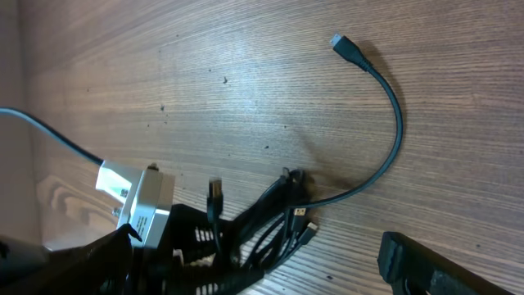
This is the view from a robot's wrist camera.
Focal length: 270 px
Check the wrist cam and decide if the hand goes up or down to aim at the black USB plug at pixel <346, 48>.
Up
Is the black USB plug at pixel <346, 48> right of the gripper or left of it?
Right
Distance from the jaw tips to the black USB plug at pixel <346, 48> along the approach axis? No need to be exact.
200mm
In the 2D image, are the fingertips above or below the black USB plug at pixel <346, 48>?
Below
